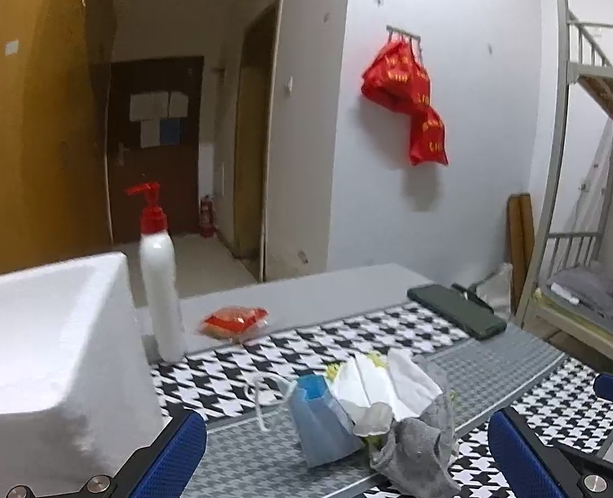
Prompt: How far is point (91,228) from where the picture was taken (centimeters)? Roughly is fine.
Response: Maybe 231 centimeters.

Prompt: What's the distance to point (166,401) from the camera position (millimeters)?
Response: 298 millimeters.

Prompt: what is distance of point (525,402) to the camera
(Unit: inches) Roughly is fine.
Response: Close to 11 inches.

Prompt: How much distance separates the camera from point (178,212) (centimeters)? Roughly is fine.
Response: I'd estimate 365 centimeters.

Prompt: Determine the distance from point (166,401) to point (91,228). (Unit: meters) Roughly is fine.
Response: They're about 2.57 meters apart.

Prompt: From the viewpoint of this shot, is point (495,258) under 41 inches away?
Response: No

